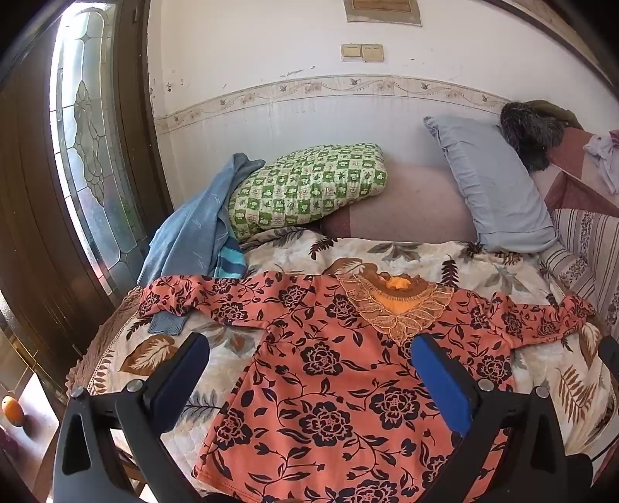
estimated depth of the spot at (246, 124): 93.3cm
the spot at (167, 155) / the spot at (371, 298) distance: 125.0cm
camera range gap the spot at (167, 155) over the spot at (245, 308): 51.6cm
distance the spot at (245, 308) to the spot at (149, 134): 109.0cm
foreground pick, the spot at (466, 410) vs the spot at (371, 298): the spot at (466, 410)
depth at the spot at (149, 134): 87.2cm
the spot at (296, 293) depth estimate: 54.0cm
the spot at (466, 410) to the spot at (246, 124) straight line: 117.7cm
